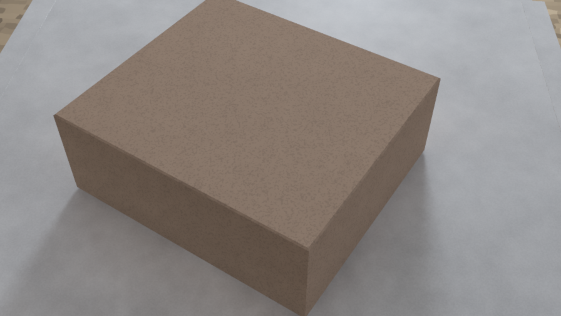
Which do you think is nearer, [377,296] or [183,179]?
[183,179]

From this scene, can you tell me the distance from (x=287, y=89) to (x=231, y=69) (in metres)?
0.03

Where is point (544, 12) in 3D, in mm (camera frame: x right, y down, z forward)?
(191, -105, 478)

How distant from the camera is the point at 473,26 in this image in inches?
18.37

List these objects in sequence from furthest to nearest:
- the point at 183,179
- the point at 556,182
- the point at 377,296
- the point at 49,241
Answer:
the point at 556,182 → the point at 49,241 → the point at 377,296 → the point at 183,179

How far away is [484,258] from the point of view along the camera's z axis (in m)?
0.33

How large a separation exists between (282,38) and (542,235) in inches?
6.79

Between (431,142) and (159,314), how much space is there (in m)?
0.18

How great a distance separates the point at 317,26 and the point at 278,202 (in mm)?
215

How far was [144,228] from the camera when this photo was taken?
34.2 centimetres

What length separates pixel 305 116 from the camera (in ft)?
1.05

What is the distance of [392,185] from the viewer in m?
0.35

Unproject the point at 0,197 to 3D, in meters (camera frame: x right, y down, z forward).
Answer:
(-0.151, 0.021, 0.356)

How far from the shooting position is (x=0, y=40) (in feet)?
3.32

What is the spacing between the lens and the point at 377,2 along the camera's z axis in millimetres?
487

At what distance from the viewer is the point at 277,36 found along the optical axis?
366mm

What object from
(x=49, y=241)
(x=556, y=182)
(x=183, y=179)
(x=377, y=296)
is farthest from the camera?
(x=556, y=182)

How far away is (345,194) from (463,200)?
0.323 ft

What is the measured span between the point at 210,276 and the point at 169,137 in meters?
0.07

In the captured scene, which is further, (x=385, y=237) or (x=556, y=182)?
(x=556, y=182)

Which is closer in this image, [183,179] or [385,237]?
[183,179]

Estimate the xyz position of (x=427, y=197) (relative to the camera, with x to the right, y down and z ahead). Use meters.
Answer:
(0.080, 0.022, 0.357)

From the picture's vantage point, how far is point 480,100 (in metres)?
0.41
